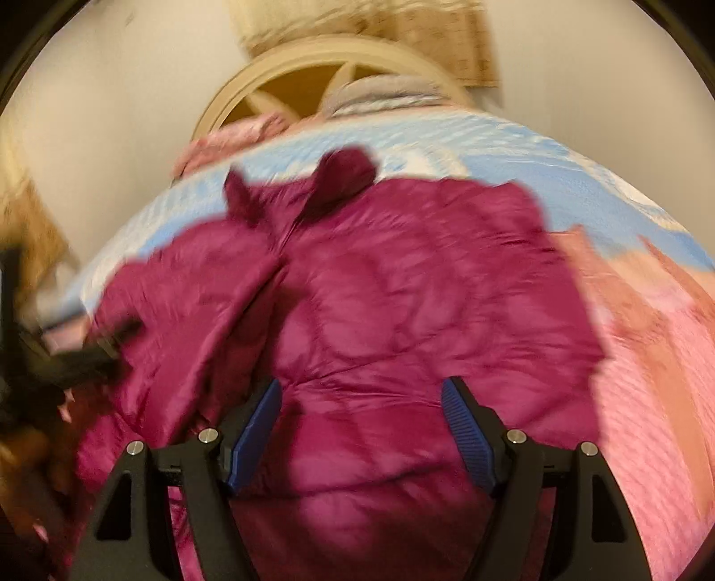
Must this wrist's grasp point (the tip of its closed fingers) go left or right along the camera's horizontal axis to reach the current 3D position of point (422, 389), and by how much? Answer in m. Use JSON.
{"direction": "right", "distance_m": 0.028}

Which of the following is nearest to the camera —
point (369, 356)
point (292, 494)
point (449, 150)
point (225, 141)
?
point (292, 494)

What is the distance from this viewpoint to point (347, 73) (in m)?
1.100

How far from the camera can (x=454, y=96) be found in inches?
44.35

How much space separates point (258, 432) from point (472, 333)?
105 mm

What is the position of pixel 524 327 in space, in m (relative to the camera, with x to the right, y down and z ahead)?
(0.083, 0.010, 0.119)

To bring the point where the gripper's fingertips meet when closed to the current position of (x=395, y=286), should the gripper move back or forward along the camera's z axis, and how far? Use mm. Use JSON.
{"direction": "forward", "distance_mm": 27}

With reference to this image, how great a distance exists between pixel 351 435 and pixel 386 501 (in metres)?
0.033

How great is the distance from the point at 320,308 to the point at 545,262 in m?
0.143

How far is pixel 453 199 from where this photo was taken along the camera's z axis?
0.216 meters

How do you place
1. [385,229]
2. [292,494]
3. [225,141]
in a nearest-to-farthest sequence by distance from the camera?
[292,494] < [385,229] < [225,141]

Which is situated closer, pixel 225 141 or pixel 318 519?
pixel 318 519

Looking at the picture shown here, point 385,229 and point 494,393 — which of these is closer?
point 494,393

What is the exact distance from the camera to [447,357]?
126 mm

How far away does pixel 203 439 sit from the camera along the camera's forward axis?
65 millimetres

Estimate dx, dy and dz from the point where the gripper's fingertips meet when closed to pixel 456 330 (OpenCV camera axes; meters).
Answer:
(0.048, -0.025, 0.001)

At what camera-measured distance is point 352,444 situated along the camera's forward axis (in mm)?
104

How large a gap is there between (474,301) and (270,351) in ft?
0.377

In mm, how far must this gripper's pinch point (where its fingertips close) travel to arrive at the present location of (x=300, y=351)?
37

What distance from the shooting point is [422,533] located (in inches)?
2.93

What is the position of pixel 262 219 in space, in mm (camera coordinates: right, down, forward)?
(-105, -94, 271)

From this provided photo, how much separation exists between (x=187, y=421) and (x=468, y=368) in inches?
5.16

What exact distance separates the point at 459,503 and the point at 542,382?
0.063 metres

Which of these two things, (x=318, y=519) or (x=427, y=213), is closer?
(x=318, y=519)

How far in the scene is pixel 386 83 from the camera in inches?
38.82

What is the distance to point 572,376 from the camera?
9.8 centimetres

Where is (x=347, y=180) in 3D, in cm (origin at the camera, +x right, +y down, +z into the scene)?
(-1.1, -12.7, 25.5)
